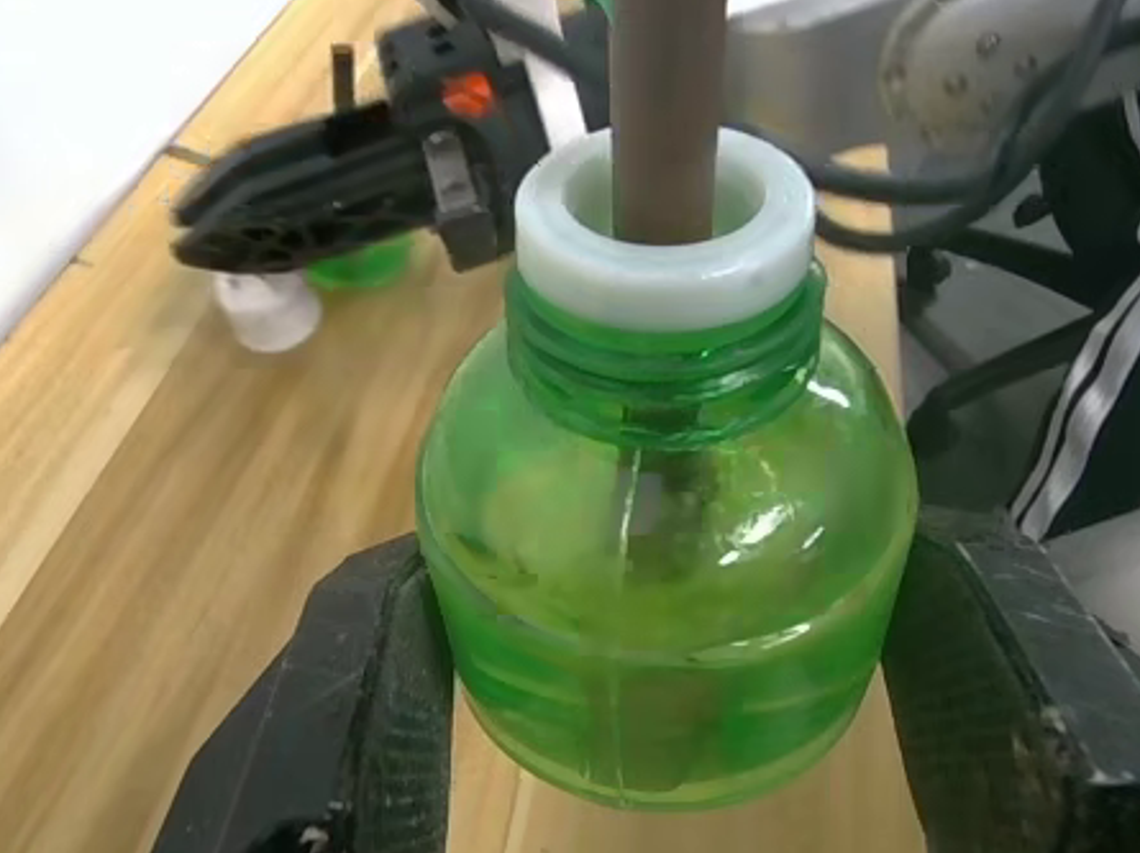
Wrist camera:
Q: If you ran a tape measure from the lens to each object, which of the white cap located at (275, 311) or the bottle located at (667, 472) would give the smaller reading?
A: The bottle.
Q: Scanning sideways across the image, starting from which edge, left or right, would the white cap located at (275, 311) turn up sooner?
A: Left.
Q: If the robot visits the bottle located at (667, 472) first and then the white cap located at (275, 311), which way does it travel between them, left or right?
A: Left.
Q: Suppose a person claims the bottle located at (667, 472) is farther from the lens than the white cap located at (275, 311). Is that person wrong or right?
A: Wrong.
